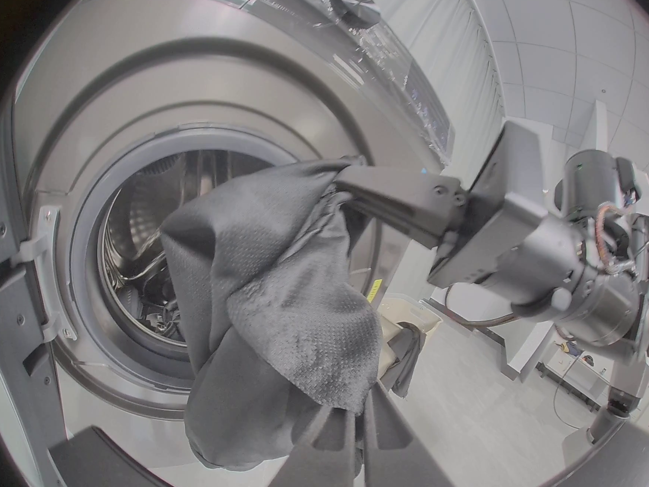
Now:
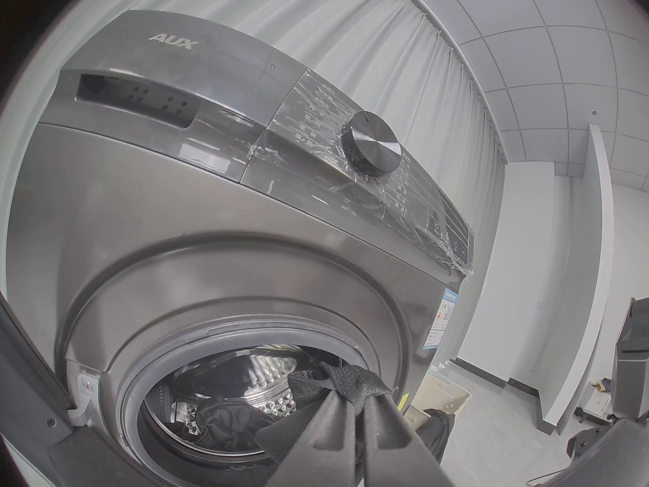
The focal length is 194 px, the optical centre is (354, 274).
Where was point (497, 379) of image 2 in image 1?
[466, 322]
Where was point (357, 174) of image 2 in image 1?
[339, 20]
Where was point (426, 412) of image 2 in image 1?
[399, 324]
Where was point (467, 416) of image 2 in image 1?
[436, 348]
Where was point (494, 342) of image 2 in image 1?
[467, 287]
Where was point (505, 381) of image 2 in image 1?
[474, 325]
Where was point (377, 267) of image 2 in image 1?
[352, 103]
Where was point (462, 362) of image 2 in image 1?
[435, 303]
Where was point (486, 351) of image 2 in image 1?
[459, 294]
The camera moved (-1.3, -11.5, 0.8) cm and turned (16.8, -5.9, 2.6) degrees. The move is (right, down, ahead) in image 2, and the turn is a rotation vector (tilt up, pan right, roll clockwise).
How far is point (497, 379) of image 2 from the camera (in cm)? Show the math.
In image 1: (466, 322)
Lens distortion: too large to triangulate
Estimated depth: about 176.3 cm
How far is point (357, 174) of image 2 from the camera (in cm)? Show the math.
In image 1: (339, 20)
Lens distortion: too large to triangulate
Estimated depth: about 14.7 cm
